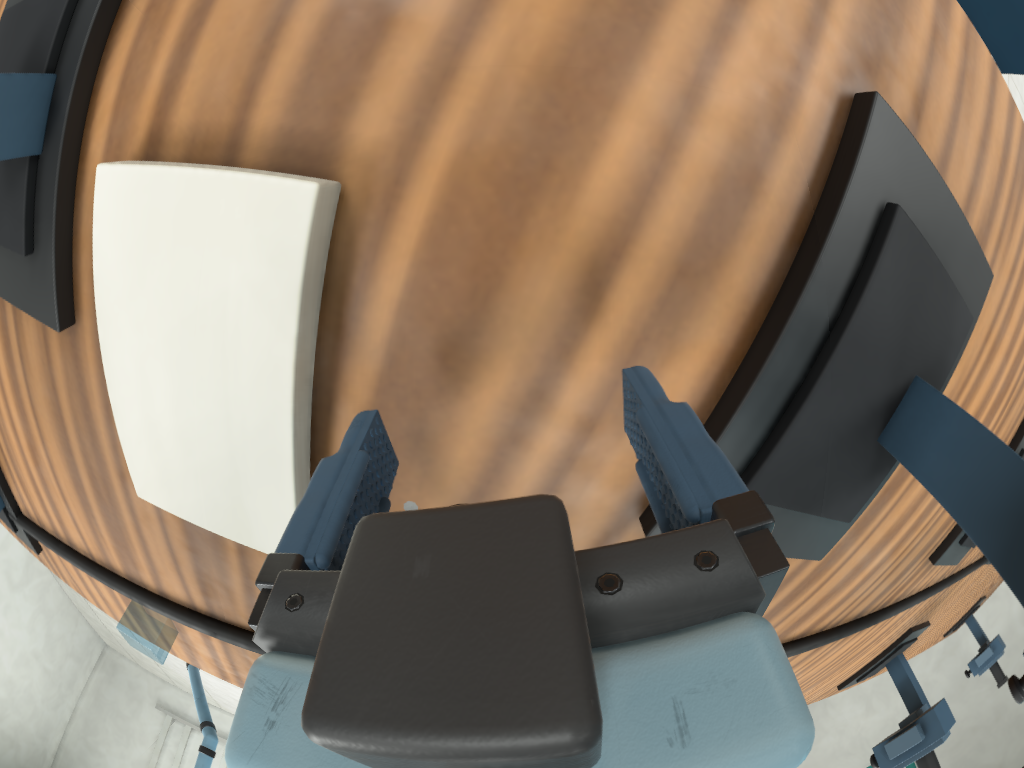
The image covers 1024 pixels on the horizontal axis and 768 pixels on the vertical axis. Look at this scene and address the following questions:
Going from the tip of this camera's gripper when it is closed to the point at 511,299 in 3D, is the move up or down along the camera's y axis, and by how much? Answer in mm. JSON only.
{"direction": "up", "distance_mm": 50}

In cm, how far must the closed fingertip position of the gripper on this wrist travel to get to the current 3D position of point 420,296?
6.4

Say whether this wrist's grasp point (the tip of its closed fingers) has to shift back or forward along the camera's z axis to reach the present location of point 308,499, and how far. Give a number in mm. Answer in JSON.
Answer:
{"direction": "back", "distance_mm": 49}

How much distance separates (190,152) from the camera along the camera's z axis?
0.420 ft

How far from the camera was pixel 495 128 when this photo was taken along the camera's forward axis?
0.451 ft

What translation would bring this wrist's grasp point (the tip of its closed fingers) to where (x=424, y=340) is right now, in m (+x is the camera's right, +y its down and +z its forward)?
(-0.036, -0.033, 0.020)

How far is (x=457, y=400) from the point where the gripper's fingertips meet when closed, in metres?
0.042

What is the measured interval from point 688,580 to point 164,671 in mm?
6887

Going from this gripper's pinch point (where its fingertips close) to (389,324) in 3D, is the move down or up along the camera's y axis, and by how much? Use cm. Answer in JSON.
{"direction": "up", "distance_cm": 4.0}

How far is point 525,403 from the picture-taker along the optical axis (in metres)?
0.194

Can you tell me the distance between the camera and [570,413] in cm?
19.7

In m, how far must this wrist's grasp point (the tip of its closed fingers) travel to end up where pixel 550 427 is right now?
0.049

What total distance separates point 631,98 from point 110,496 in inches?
18.86

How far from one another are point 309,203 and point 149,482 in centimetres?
22.0

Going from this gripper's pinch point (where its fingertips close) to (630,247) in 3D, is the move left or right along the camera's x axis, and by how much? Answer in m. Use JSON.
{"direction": "right", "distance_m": 0.054}

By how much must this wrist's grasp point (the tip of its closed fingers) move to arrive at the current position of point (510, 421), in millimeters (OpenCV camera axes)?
(3, 5, 40)

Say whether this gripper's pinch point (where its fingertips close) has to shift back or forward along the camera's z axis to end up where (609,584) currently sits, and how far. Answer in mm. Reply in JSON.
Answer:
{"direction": "back", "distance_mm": 96}

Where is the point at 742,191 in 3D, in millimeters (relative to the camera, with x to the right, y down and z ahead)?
(103, -86, 148)

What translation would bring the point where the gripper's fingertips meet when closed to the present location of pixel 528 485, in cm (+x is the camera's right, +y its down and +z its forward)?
(1.2, 4.2, 6.0)

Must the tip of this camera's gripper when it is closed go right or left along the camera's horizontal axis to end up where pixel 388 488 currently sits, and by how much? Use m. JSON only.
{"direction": "left", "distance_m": 0.044}
